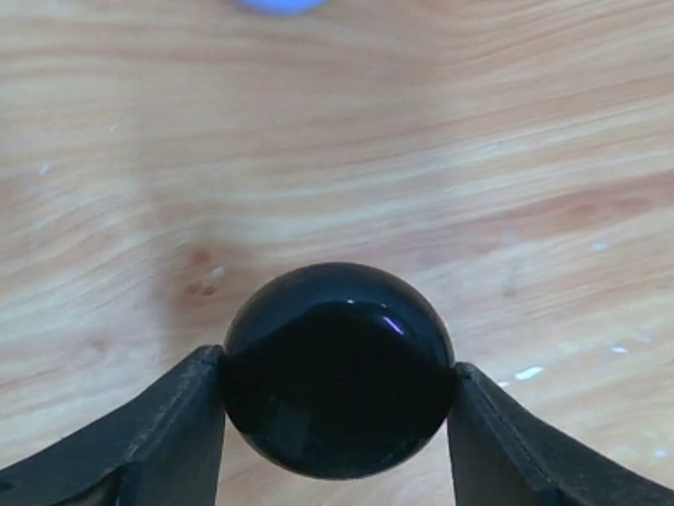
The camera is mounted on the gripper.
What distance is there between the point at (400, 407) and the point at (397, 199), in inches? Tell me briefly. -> Just about 4.5 inches.
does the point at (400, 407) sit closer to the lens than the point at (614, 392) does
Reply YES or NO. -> YES
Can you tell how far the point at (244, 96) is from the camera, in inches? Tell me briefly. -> Roughly 8.7 inches from the viewpoint.
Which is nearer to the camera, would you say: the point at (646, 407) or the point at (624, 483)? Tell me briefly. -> The point at (624, 483).
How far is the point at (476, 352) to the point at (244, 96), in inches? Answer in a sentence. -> My estimate is 4.8 inches.
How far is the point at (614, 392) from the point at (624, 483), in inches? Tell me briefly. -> Straight line: 7.3 inches.
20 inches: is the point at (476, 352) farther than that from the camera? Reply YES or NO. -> NO
